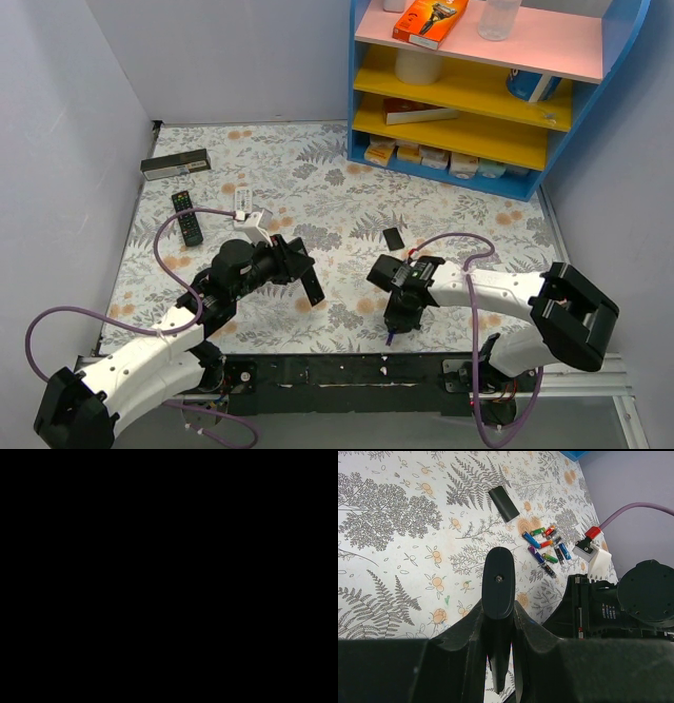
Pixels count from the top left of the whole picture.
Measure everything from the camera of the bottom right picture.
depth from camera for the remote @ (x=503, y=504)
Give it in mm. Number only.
365
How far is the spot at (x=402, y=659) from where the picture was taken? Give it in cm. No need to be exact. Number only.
3
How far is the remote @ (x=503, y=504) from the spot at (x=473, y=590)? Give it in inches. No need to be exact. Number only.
7
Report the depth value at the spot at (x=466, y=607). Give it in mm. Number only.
285
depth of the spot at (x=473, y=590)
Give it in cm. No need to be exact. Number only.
30
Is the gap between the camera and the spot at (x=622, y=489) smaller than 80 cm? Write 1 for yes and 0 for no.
1
